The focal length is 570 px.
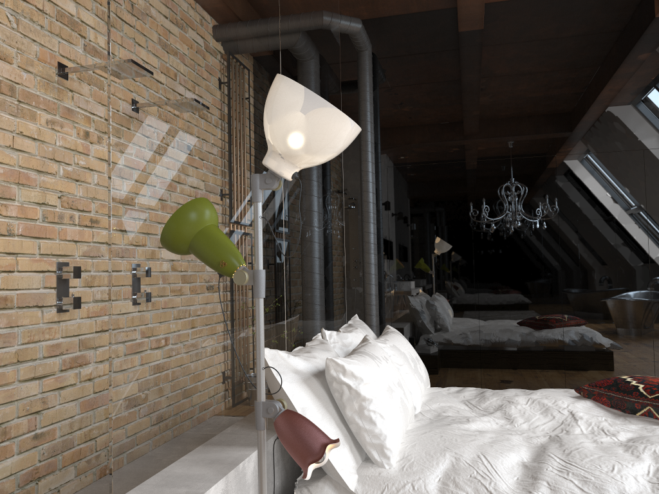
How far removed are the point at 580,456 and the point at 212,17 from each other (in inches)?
80.7

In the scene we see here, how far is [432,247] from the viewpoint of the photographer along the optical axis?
4943 millimetres

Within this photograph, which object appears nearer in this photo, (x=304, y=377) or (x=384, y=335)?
(x=304, y=377)

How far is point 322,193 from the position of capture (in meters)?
3.63

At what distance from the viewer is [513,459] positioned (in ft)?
6.59

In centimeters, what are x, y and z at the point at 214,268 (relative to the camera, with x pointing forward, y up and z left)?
(153, -6, 31)

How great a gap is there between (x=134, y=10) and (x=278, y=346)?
162cm

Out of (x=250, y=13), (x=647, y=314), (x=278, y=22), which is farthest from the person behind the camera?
(x=647, y=314)

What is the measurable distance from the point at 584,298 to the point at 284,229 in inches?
116

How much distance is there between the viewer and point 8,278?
8.15 feet

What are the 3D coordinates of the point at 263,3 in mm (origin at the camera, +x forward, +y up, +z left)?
(2671, 1140, 309)

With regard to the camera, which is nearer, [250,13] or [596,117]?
[250,13]

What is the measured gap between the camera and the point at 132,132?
62.6 inches

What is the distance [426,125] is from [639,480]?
3675mm

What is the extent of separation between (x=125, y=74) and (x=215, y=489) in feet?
3.80

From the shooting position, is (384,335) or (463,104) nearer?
(384,335)

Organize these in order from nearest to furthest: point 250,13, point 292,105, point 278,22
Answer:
point 292,105 < point 250,13 < point 278,22

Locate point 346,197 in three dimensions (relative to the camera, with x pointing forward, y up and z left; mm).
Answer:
(5146, 450, -154)

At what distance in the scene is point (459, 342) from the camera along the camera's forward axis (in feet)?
15.9

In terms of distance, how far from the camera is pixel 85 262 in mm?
2980

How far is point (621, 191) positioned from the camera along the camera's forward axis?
460cm

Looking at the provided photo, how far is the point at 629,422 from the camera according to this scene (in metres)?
2.53

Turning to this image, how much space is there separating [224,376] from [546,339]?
3.38m
